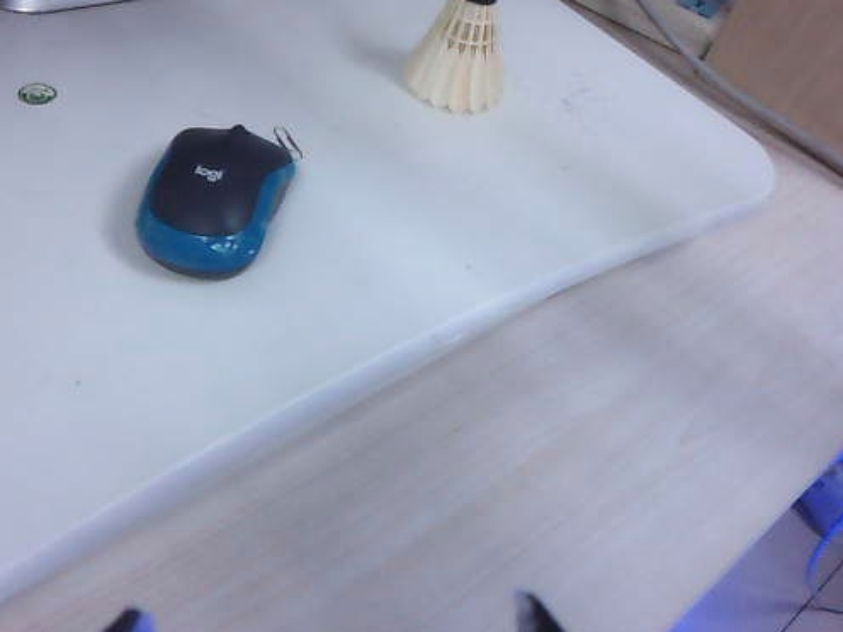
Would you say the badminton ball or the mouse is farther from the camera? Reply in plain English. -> Comparing the mouse and the badminton ball, the more distant object is the badminton ball.
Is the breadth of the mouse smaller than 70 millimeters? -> yes
